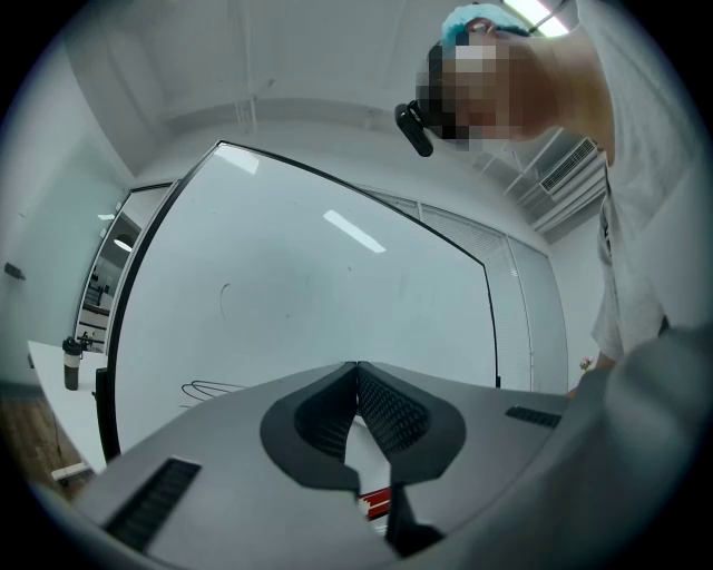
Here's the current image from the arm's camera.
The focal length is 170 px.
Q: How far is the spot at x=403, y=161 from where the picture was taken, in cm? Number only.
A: 138.8
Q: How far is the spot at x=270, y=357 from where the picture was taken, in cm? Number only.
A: 24.5
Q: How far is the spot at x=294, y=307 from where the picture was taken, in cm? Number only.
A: 28.9
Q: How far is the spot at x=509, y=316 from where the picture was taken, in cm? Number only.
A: 107.3
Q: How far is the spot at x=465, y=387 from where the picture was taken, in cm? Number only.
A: 6.6
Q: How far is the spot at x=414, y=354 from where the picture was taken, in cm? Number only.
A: 38.6
